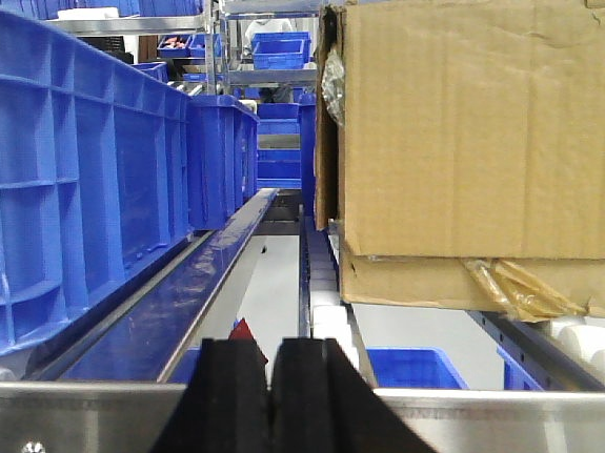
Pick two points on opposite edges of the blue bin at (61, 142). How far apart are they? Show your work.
True size ≈ 16.2 cm
Opposite edges: (61, 32), (61, 329)
Apparent size = 329 - 32 = 297 px
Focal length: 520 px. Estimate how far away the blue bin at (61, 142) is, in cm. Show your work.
Depth = focal length * true size / apparent size = 520 * 16.2 / 297 = 28.4 cm
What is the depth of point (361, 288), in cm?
35.7
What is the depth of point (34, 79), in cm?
26.6
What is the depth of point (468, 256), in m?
0.336
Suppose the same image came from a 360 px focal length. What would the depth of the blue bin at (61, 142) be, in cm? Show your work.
Depth = focal length * true size / apparent size = 360 * 16.2 / 297 = 19.6 cm
